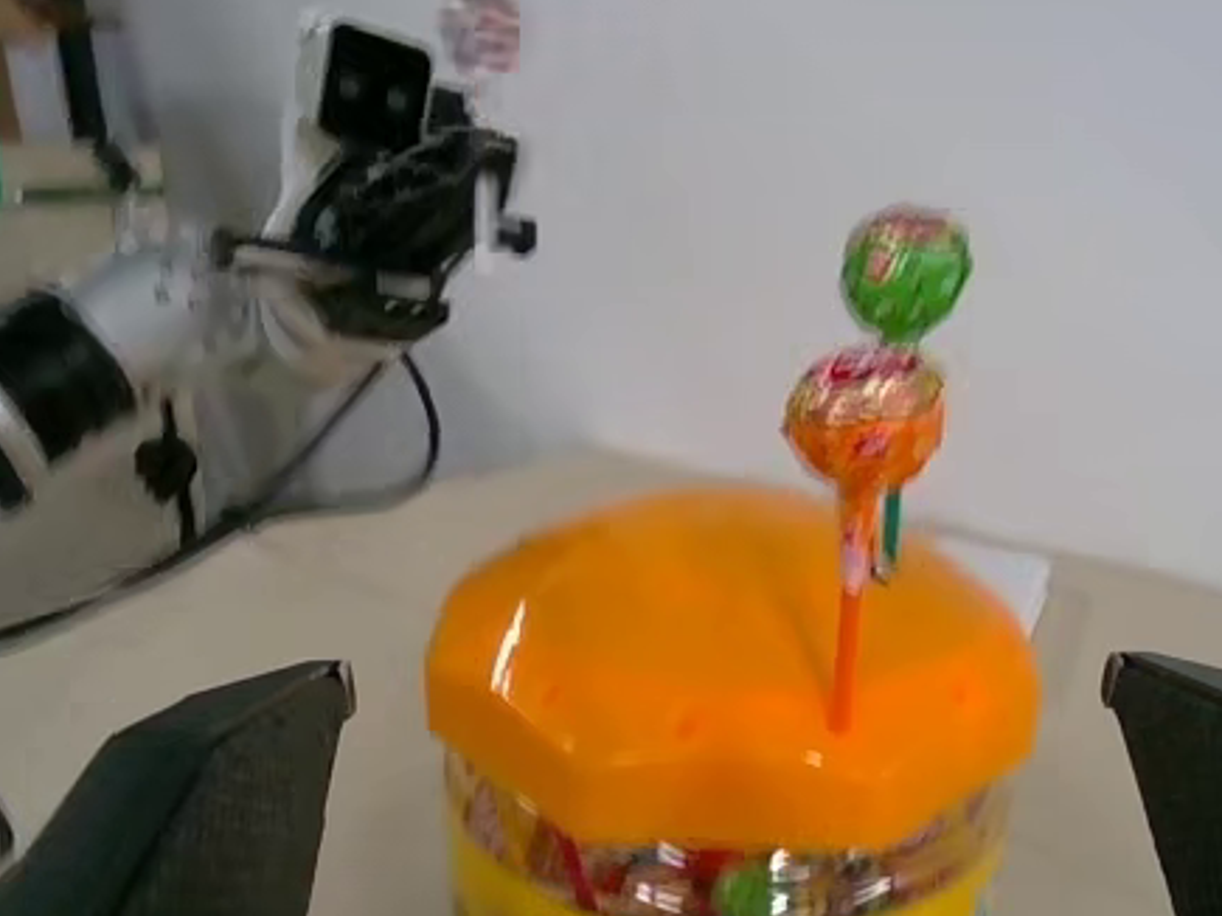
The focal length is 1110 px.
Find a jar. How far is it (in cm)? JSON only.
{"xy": [720, 900], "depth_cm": 18.2}
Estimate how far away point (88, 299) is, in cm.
35.7
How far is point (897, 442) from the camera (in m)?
0.16
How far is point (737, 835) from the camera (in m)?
0.18
